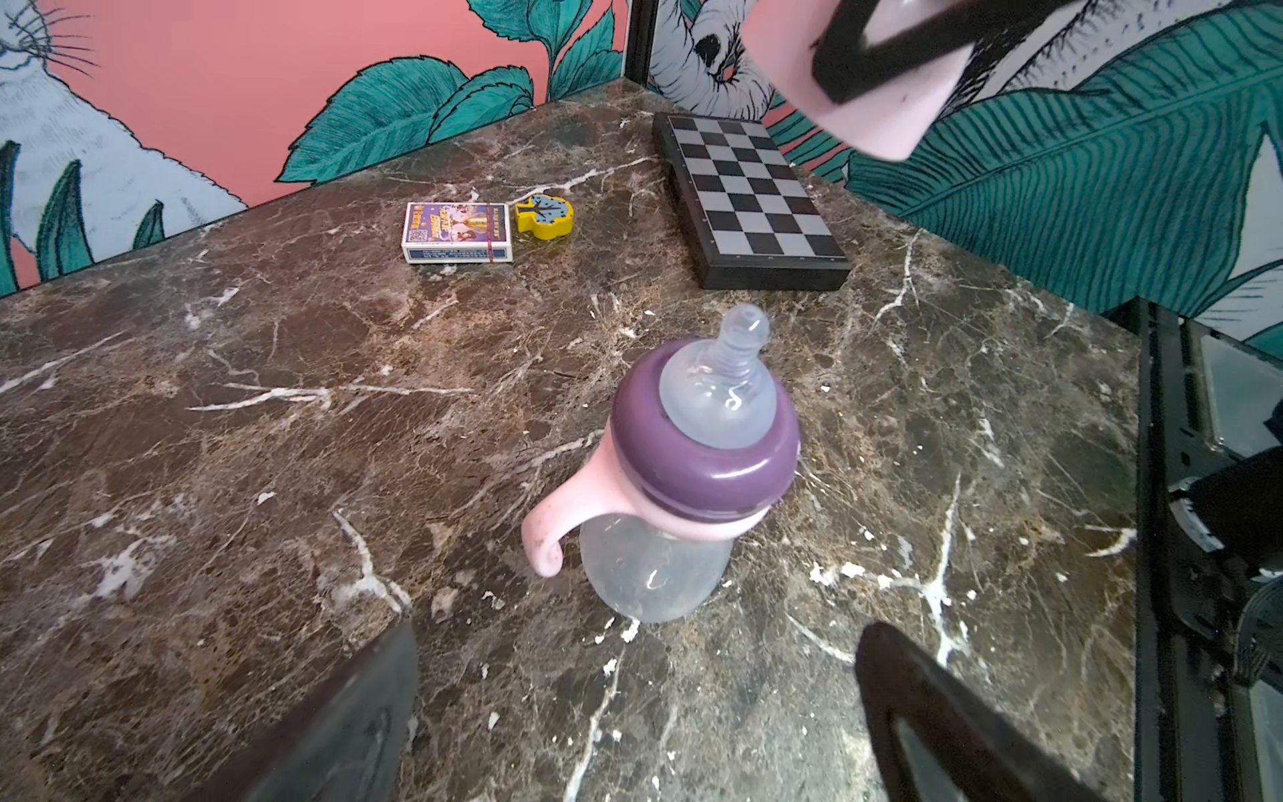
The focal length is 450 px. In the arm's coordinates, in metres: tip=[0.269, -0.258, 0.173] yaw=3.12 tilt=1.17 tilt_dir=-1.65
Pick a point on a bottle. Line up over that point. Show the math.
Bottle: at (692, 463)
Spot straight below the gripper: (587, 728)
Gap right in the picture ≈ 0.021 m
Gap up in the picture ≈ 0.049 m
Picture right, in the arm's axes = (cos(yaw), sin(yaw)) = (cos(3.12), sin(3.12)) = (-1.000, 0.022)
Picture up, in the arm's axes = (-sin(yaw), cos(yaw)) = (-0.022, -1.000)
Move = gap right × picture right + gap up × picture up = 0.021 × (-1.000, 0.022) + 0.049 × (-0.022, -1.000) = (-0.022, -0.049) m
Goal = tip + move = (0.269, -0.258) + (-0.022, -0.049) = (0.247, -0.307) m
Distance to move = √((-0.022)² + (-0.049)²) = 0.054 m
Lined up before the move (within 0.02 m)? 0.054 ≥ 0.02, so no
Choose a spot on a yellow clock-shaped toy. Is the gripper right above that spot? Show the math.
Yellow clock-shaped toy: at (545, 215)
Spot straight below the gripper: (587, 728)
Gap right in the picture ≈ -0.064 m
Gap up in the picture ≈ 0.372 m
Picture right, in the arm's axes = (cos(yaw), sin(yaw)) = (cos(3.12), sin(3.12)) = (-1.000, 0.022)
Picture up, in the arm's axes = (-sin(yaw), cos(yaw)) = (-0.022, -1.000)
Move = gap right × picture right + gap up × picture up = -0.064 × (-1.000, 0.022) + 0.372 × (-0.022, -1.000) = (0.056, -0.373) m
Goal = tip + move = (0.269, -0.258) + (0.056, -0.373) = (0.325, -0.631) m
Distance to move = √(0.056² + (-0.373)²) = 0.377 m
Lined up (within 0.02 m)? 0.377 ≥ 0.02, so no
